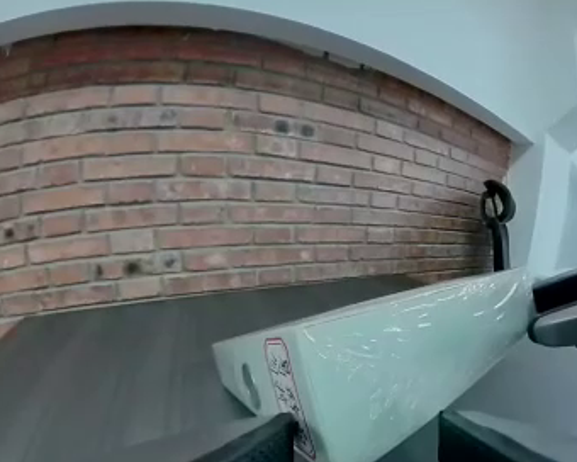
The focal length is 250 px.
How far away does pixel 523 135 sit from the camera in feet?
2.76

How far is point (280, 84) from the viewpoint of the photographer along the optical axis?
71.3cm

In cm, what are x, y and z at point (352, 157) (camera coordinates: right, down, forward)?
(18.8, -23.6, 79.2)

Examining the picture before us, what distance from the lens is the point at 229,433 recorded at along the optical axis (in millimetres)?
65

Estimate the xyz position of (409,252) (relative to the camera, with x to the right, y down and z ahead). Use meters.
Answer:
(0.455, 0.070, 0.896)

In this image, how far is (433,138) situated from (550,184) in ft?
2.46

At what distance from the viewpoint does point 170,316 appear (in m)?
0.57

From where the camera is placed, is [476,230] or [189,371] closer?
[189,371]

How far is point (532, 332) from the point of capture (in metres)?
0.11

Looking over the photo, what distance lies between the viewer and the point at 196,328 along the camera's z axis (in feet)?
1.67

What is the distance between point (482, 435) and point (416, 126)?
3.283ft

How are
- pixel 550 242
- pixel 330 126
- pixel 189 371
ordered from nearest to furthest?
pixel 189 371 < pixel 330 126 < pixel 550 242

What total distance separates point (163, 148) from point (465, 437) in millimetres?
760

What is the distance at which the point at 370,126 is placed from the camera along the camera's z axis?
0.80 meters

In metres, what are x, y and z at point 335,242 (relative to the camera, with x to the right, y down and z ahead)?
(0.144, 0.033, 0.806)

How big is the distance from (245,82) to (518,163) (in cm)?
126.5

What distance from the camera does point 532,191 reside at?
888 mm

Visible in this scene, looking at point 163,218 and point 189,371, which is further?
point 163,218

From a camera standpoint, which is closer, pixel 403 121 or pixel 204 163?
pixel 204 163

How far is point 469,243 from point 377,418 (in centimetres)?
121.7

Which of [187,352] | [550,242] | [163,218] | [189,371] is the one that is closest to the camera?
[189,371]

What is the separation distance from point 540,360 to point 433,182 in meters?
0.76

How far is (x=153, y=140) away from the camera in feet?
2.12
